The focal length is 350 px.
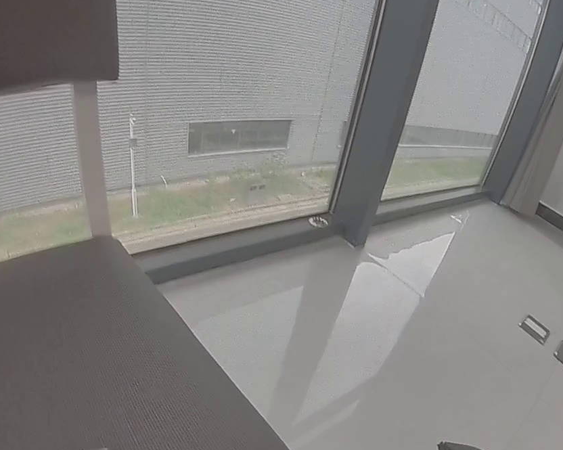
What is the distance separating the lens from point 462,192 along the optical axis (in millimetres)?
1991

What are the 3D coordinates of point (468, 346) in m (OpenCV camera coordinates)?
(0.574, 0.352, 0.950)

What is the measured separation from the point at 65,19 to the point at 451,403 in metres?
1.011

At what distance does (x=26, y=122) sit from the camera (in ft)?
2.070

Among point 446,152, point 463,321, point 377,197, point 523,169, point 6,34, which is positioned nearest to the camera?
point 6,34

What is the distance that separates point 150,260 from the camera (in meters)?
0.934

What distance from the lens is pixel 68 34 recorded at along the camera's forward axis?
269mm

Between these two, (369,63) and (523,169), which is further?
(523,169)

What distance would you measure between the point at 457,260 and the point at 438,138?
594mm

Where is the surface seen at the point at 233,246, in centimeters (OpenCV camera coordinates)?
(-14.8, 6.5, 106.5)

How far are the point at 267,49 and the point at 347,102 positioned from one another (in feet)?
1.227

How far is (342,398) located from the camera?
0.728 meters

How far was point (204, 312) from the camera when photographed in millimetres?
885

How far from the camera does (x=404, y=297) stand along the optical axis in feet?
3.615

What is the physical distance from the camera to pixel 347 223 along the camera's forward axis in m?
1.327

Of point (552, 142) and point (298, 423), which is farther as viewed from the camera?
point (552, 142)

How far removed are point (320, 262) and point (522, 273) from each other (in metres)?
1.004

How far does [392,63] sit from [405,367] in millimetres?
897

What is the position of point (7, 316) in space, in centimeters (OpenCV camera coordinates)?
(-23.1, 7.0, 23.8)

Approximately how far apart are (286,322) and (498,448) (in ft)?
2.079

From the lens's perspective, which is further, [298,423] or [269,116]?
[269,116]

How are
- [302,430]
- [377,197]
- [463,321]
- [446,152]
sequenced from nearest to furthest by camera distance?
[302,430] → [463,321] → [377,197] → [446,152]

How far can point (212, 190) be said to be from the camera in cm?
102.0
